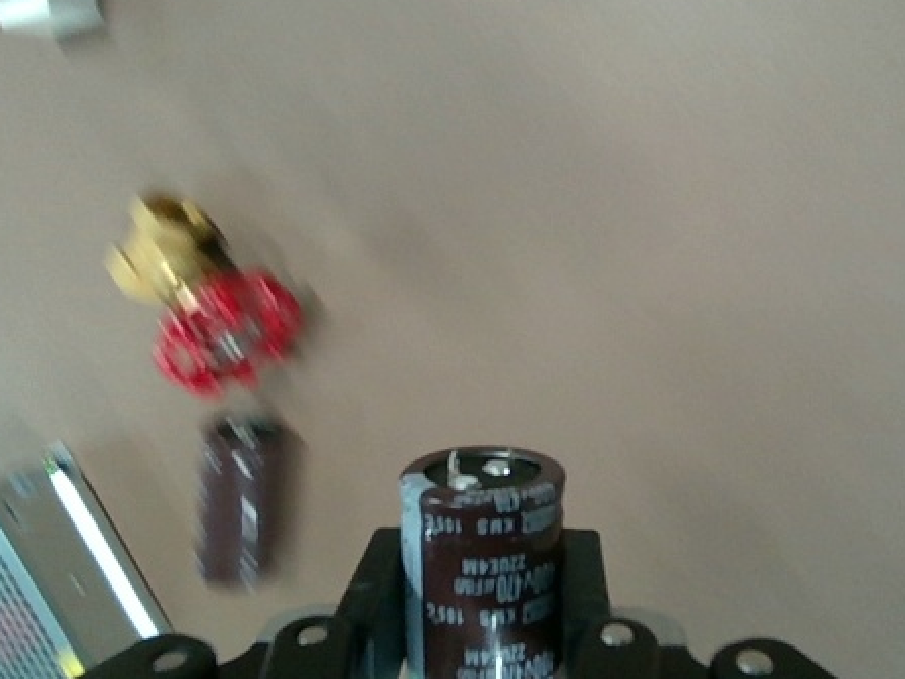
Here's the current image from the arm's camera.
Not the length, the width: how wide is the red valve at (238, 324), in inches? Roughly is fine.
2 inches.
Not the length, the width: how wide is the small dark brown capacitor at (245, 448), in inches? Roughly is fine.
1 inch.
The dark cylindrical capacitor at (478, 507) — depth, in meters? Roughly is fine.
0.13 meters.
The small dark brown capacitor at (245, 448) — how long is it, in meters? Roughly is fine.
0.07 meters.
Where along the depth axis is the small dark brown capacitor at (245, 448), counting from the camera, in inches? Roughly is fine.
12 inches.
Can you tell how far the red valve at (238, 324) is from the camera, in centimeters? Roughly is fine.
27 centimeters.
